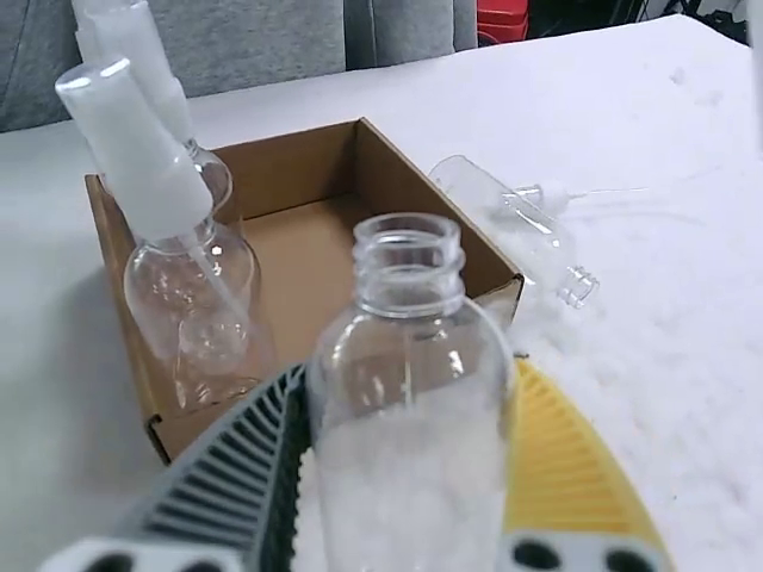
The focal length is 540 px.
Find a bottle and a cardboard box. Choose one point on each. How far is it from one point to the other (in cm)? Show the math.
Bottle: pixel (409, 370), depth: about 10.7 cm
Cardboard box: pixel (305, 185), depth: about 38.0 cm
Offset across the image: about 10.8 cm
Depth offset = 38.0 - 10.7 = 27.3 cm
Distance = sqrt(offset across the image^2 + depth offset^2) = sqrt(10.8^2 + 27.3^2) = 29.4 cm
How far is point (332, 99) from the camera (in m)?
0.543
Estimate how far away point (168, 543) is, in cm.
7.7
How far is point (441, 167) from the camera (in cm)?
43.5
